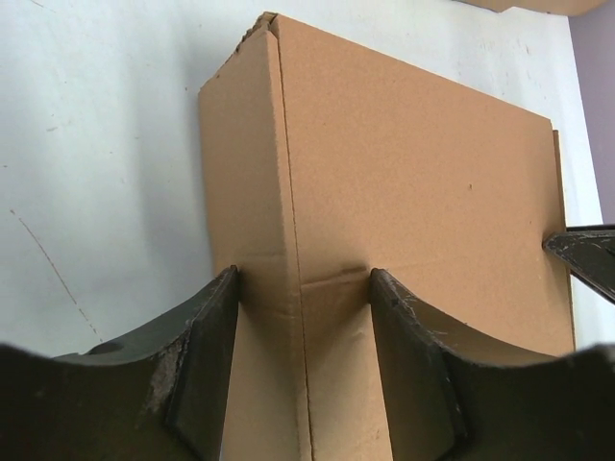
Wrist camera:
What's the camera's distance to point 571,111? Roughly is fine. Approx. 0.50 m.
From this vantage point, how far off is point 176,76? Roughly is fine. Approx. 0.16 m.
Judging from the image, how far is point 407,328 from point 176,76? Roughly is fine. Approx. 0.14 m.
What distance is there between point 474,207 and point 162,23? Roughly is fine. Approx. 0.17 m.
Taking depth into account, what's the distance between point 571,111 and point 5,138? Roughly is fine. Approx. 0.61 m.
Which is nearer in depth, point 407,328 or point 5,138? Point 407,328.
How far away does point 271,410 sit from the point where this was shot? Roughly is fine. Approx. 0.13 m.
